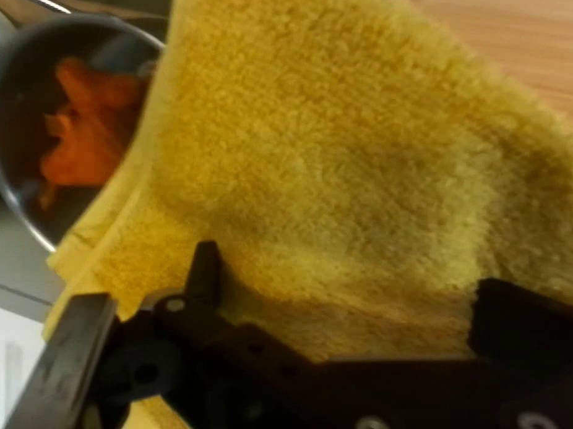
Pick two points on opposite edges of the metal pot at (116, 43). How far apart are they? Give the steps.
True size ~ 10.5 cm
Edges: (20, 218), (69, 8)
Size in the image = sqrt((69 - 20)**2 + (218 - 8)**2) = 216 px
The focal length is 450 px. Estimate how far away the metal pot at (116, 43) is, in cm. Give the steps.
Depth = focal length * true size / size in the image = 450 * 10.5 / 216 = 21.9 cm
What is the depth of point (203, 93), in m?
0.13
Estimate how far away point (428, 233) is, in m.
0.13
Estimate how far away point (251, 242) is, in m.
0.14
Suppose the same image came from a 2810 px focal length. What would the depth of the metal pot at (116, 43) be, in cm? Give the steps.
Depth = focal length * true size / size in the image = 2810 * 10.5 / 216 = 136.6 cm
